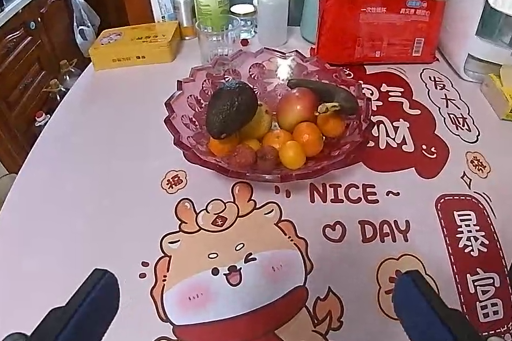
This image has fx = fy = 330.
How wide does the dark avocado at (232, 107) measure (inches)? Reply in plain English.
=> The breadth of the dark avocado at (232, 107) is about 2.0 inches.
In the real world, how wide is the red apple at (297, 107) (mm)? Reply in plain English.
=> For the red apple at (297, 107), the width is 63 millimeters.
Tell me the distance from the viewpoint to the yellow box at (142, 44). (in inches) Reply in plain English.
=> Along the camera's viewing axis, the yellow box at (142, 44) is 23.0 inches out.
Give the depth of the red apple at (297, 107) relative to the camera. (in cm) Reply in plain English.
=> The distance from the camera to the red apple at (297, 107) is 43.1 centimeters.
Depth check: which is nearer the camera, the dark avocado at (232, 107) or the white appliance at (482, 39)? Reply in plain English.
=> From the camera's viewpoint, the closer of the dark avocado at (232, 107) and the white appliance at (482, 39) is the dark avocado.
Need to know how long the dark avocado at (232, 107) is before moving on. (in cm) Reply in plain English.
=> The length of the dark avocado at (232, 107) is about 7.4 centimeters.
